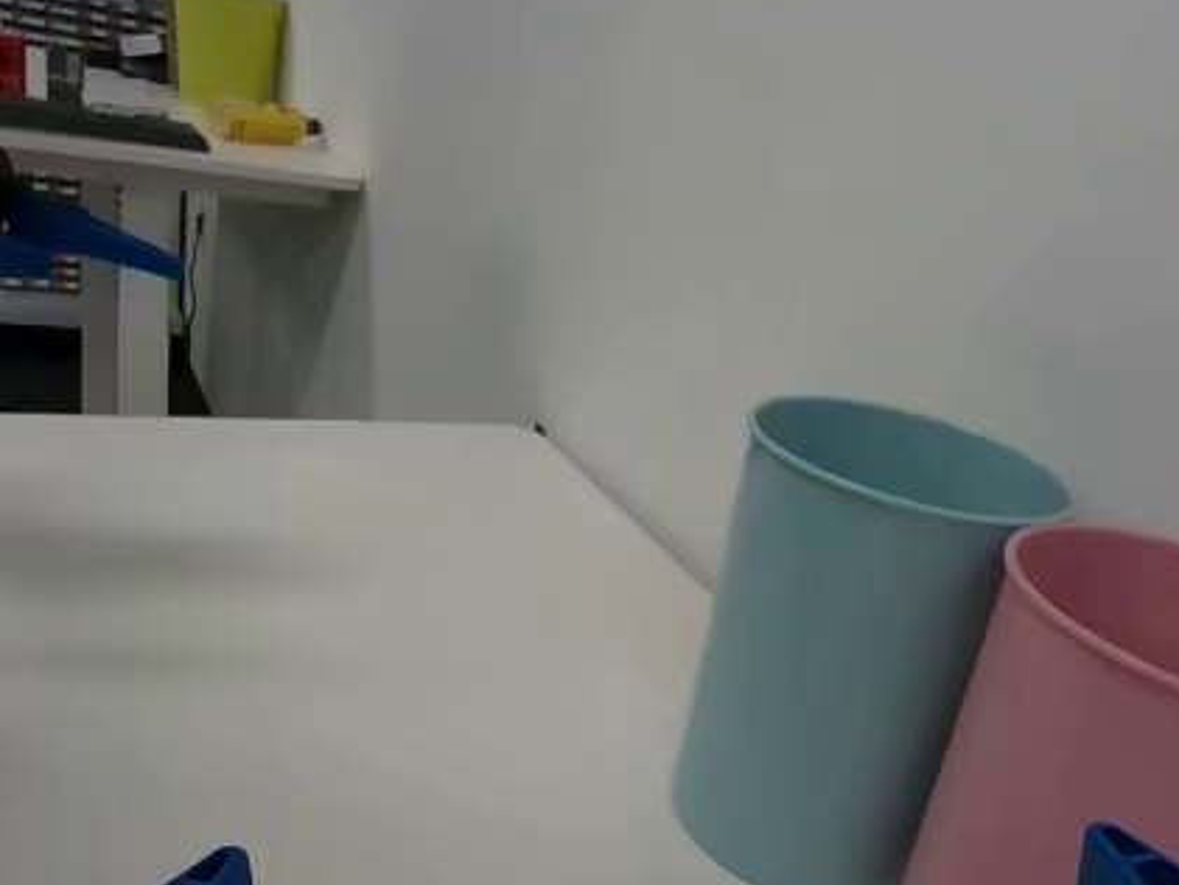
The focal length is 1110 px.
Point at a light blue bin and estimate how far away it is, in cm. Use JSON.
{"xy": [855, 589], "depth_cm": 48.7}
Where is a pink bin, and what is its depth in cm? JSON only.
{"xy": [1163, 695], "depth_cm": 36.2}
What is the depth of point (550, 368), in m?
1.129
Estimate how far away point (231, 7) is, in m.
2.043
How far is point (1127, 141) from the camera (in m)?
0.543
